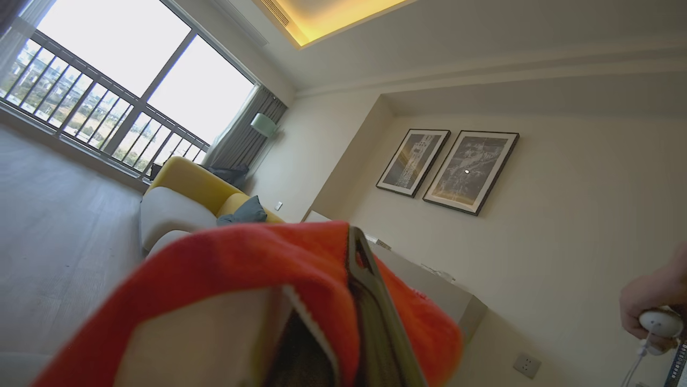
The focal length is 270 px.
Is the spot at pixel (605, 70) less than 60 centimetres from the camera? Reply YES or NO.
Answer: NO
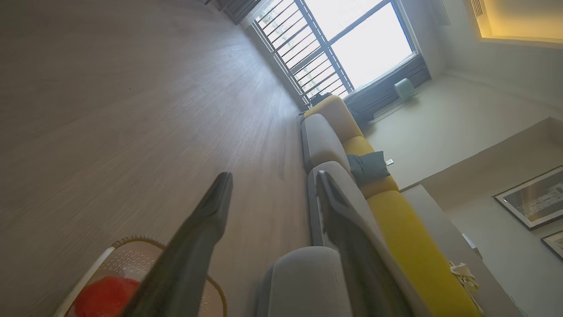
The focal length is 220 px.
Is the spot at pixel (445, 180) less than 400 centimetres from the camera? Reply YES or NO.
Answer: YES
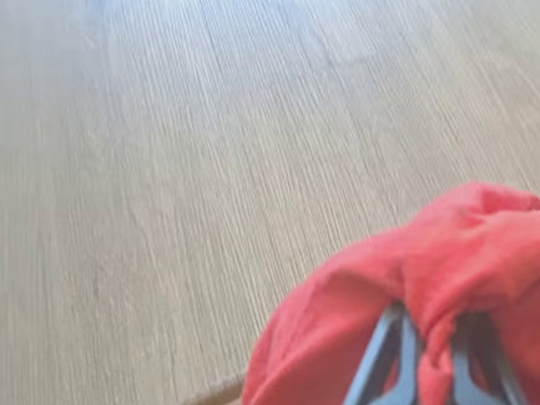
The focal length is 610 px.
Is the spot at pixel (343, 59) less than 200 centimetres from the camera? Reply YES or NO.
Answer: YES
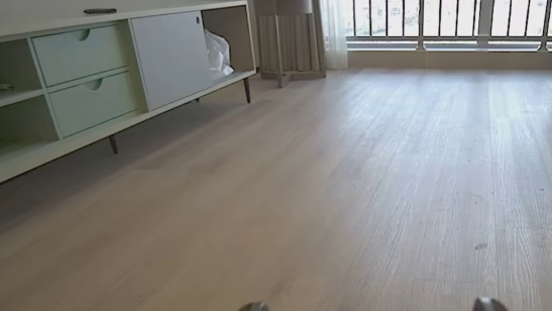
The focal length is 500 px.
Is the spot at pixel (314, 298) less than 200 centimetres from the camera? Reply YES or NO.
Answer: YES
